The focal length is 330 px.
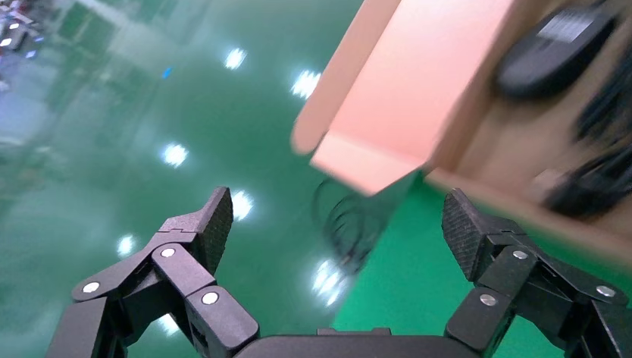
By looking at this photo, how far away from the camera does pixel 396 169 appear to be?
0.34m

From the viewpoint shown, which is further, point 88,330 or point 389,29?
point 389,29

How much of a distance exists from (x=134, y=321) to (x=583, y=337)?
0.13 m

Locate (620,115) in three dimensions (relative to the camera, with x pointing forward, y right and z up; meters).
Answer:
(0.264, 0.246, 0.051)

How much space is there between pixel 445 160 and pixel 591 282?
0.25 metres

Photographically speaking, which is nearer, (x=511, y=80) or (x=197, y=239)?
(x=197, y=239)

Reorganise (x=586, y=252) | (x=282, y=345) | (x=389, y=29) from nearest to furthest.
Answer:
1. (x=282, y=345)
2. (x=586, y=252)
3. (x=389, y=29)

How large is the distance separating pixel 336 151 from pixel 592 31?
260mm

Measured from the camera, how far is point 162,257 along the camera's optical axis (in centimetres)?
10.3

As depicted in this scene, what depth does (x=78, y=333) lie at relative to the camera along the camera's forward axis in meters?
0.08

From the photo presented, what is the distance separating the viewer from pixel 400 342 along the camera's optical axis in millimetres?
71

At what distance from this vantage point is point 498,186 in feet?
1.01

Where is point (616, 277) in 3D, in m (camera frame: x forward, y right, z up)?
(0.242, 0.224, -0.074)

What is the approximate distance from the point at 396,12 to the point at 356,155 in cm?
19.5

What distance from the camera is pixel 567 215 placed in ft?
0.88

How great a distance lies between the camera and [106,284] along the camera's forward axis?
0.306ft

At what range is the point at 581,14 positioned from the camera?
0.29 metres

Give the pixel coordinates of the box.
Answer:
[397,94]
